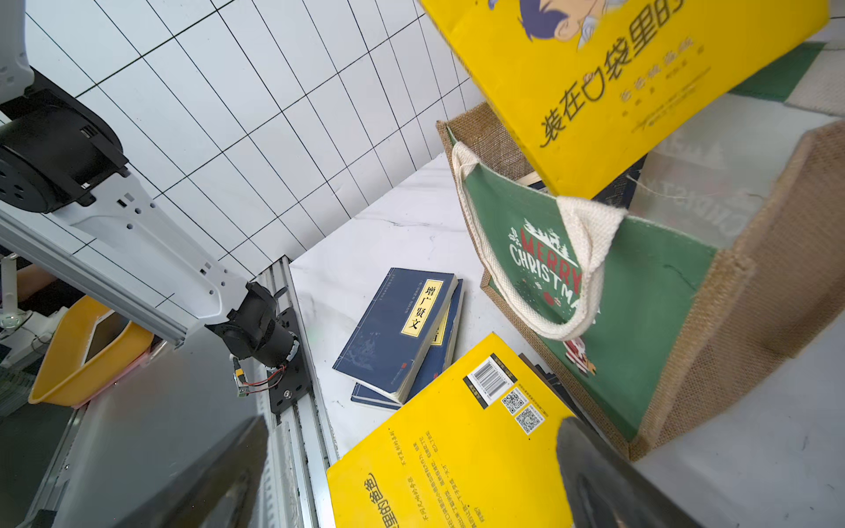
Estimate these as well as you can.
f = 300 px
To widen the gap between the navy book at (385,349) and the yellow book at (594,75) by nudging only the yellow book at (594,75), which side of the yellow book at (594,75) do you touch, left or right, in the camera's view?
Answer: Left
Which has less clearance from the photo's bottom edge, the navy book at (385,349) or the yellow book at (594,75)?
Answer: The navy book
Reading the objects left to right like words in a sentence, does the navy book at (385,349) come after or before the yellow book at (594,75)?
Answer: Before
